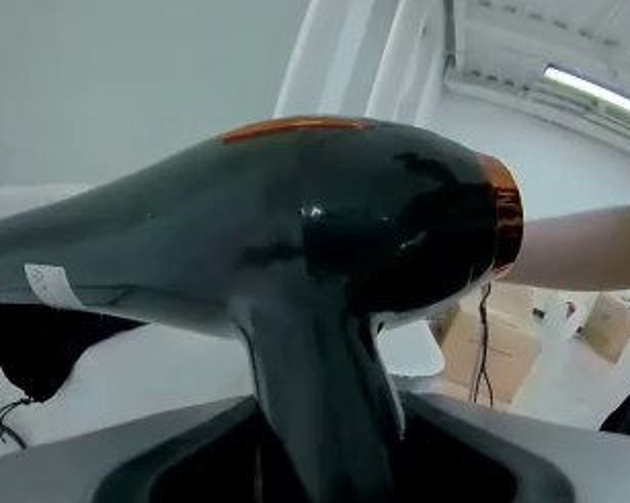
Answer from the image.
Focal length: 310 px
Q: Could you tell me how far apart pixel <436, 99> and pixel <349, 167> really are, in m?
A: 3.91 metres
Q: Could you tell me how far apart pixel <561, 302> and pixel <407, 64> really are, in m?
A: 3.07 metres
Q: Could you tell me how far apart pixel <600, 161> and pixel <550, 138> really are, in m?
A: 0.69 metres
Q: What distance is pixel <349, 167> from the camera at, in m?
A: 0.09 metres
